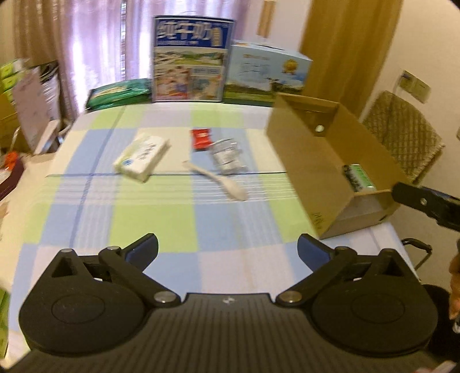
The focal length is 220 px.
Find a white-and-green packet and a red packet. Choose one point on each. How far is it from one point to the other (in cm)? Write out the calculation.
White-and-green packet: at (141, 158), depth ≈ 40.7 cm
Red packet: at (201, 138), depth ≈ 49.2 cm
Offset in the image plane ≈ 12.5 cm
Depth offset = 49.2 − 40.7 = 8.5 cm
Straight-line distance = √(offset in the image plane² + depth offset²) = √(12.5² + 8.5²) = 15.1 cm
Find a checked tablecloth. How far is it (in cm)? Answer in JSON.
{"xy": [161, 221], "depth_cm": 34.9}
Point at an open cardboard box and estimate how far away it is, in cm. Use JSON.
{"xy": [305, 172], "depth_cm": 40.1}
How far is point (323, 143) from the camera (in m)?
0.601
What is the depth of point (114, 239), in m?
0.308
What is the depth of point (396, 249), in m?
0.364
